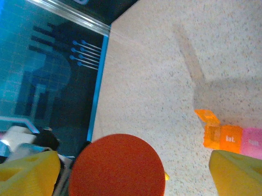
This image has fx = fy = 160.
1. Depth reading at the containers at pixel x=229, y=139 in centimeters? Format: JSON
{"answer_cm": 23.3}
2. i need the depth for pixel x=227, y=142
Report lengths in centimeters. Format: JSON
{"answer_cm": 23.4}
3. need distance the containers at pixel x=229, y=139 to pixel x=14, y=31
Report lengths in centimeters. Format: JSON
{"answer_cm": 78.2}
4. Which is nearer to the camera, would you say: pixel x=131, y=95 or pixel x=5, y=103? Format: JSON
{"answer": "pixel x=131, y=95"}
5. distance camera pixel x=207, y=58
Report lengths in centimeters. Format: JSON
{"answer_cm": 31.5}
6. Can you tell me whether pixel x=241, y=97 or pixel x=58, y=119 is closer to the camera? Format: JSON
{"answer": "pixel x=241, y=97"}
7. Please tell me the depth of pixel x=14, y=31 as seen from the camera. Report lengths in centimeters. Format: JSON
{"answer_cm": 61.7}
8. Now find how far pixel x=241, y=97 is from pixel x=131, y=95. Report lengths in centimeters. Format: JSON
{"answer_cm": 31.2}
